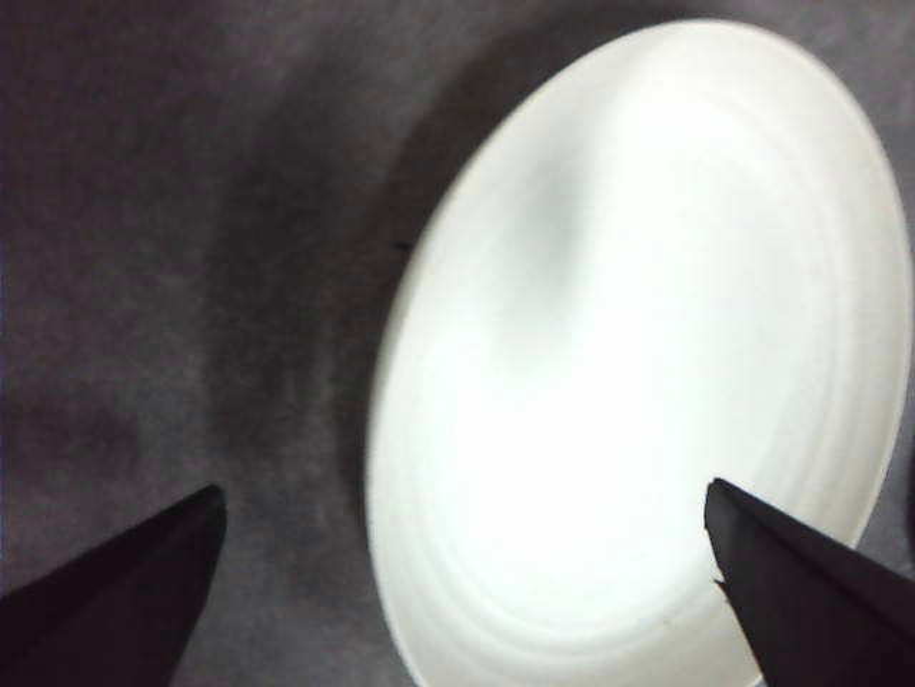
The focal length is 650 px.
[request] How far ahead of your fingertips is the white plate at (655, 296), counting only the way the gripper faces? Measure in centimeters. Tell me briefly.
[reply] 8.9 cm ahead.
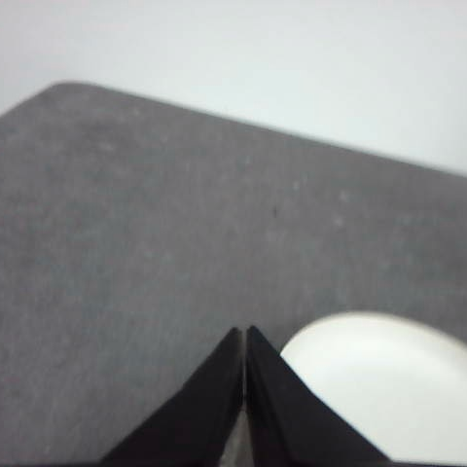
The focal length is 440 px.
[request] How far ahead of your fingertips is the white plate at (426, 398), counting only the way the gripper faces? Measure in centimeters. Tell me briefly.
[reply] 15.5 cm ahead.
